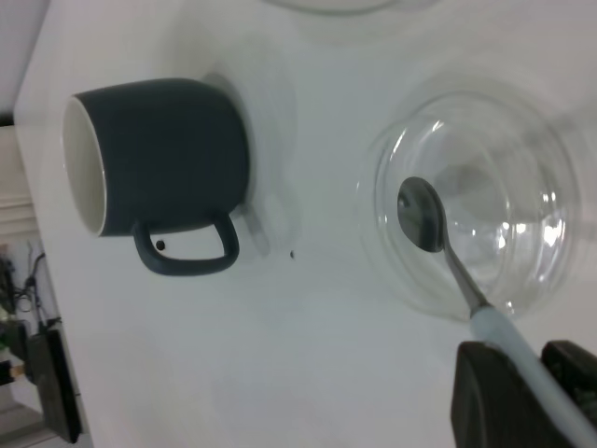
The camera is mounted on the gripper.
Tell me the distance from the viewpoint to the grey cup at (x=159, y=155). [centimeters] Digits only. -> 30.6
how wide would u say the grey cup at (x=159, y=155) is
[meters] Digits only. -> 0.112
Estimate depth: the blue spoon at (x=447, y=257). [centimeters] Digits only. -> 22.6
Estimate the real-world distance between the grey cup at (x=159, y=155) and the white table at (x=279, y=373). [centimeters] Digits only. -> 15.8
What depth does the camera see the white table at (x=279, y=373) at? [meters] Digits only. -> 0.365
